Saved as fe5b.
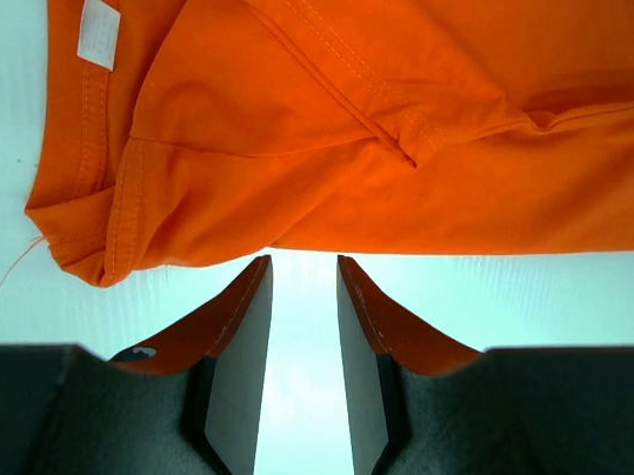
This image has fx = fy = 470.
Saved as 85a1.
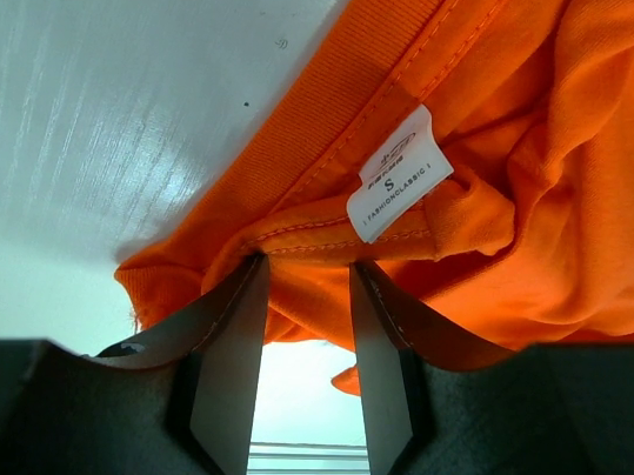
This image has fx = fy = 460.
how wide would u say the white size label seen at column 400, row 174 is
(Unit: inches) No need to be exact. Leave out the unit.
1
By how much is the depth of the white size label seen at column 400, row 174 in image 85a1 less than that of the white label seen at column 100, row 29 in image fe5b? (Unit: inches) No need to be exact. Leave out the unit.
4
